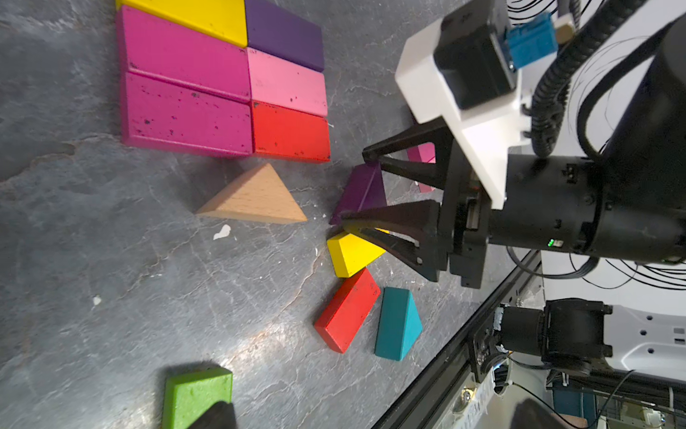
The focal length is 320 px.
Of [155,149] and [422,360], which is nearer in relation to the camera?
[155,149]

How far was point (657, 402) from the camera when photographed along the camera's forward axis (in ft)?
1.814

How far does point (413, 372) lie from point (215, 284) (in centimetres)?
22.8

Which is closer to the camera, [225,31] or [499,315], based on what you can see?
[225,31]

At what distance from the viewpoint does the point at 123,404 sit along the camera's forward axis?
15.6 cm

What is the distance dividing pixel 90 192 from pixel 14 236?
2.9 cm

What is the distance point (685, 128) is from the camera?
0.105 meters

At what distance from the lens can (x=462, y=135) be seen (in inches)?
5.42

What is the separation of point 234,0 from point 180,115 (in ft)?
0.250

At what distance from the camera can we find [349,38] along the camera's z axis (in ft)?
0.940

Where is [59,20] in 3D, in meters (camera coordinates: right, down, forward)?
(-0.121, -0.078, 0.155)

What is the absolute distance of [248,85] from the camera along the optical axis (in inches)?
7.81

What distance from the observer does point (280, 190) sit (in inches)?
7.48

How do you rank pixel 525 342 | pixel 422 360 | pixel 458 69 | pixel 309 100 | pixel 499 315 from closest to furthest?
pixel 458 69, pixel 309 100, pixel 422 360, pixel 525 342, pixel 499 315

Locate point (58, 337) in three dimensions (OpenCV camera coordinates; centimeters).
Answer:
(-12.0, 4.9, 14.4)

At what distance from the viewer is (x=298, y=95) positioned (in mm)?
224

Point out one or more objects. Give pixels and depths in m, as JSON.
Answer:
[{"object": "yellow block", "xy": [351, 253], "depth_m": 0.247}]

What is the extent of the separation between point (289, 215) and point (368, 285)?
0.327 feet
